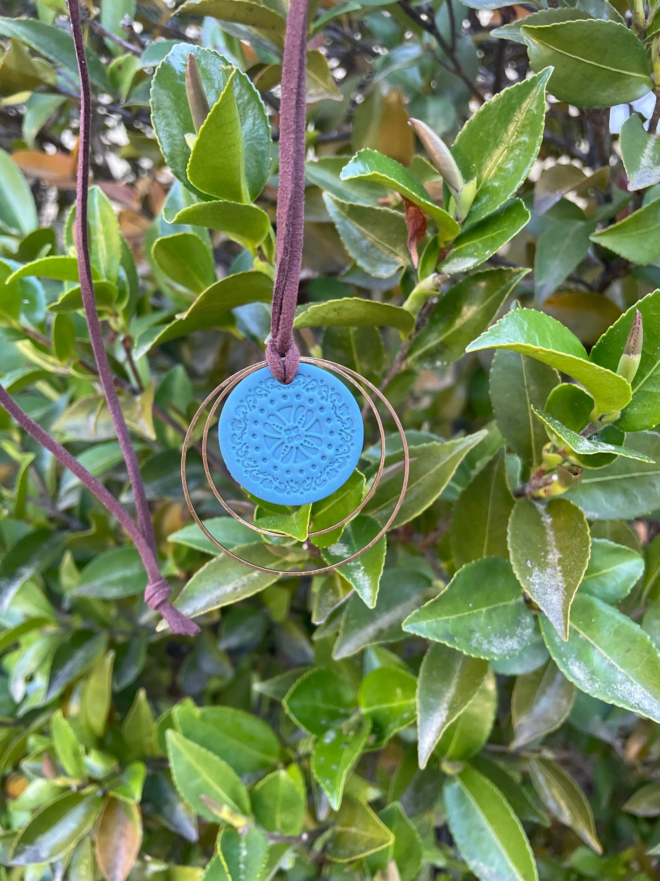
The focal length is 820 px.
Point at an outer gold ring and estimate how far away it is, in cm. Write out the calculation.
Location: (225, 506)
Edge pixels: (181, 474), (408, 458)
Apparent span = √((408 - 181)² + (474 - 458)²) = 228 px
Physical span ≈ 5.5 cm
Distance = focal length × physical span / apparent span = 820 × 5.5 / 228 = 19.8 cm
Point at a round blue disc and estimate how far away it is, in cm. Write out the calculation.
Location: (290, 434)
Edge pixels: (220, 438), (362, 433)
Apparent span = √((362 - 220)² + (438 - 433)²) = 142 px
Physical span ≈ 3.3 cm
Distance = focal length × physical span / apparent span = 820 × 3.3 / 142 = 19.1 cm
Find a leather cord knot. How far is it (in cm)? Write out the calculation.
Location: (167, 609)
Edge pixels: (149, 582), (191, 635)
Apparent span = √((191 - 149)² + (635 - 582)²) = 68 px
Physical span ≈ 1.8 cm
Distance = focal length × physical span / apparent span = 820 × 1.8 / 68 = 21.7 cm
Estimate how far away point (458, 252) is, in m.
0.21
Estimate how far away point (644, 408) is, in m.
0.19
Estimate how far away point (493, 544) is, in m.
0.24
